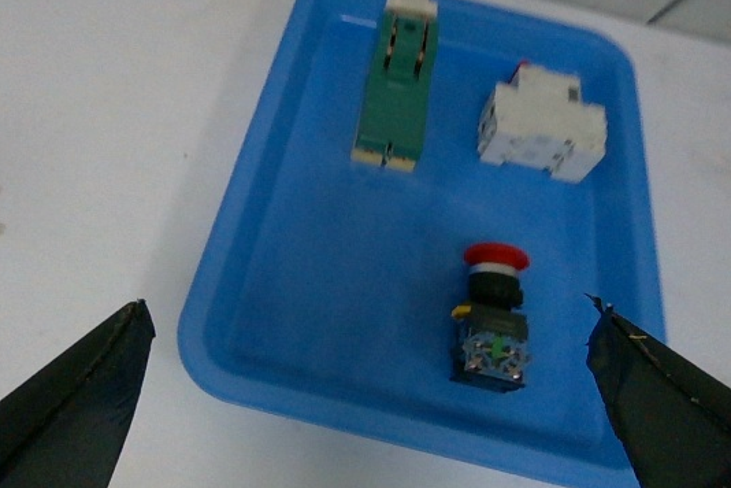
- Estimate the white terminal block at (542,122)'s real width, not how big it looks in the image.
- About 3.2 inches across.
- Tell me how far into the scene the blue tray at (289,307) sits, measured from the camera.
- Depth: 12.5 inches.
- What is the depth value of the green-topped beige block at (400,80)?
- Somewhere near 14.6 inches.
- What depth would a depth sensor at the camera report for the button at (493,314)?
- 11.4 inches.
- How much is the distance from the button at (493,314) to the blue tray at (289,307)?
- Roughly 4.5 inches in a straight line.
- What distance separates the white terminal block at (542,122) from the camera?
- Depth: 14.1 inches.
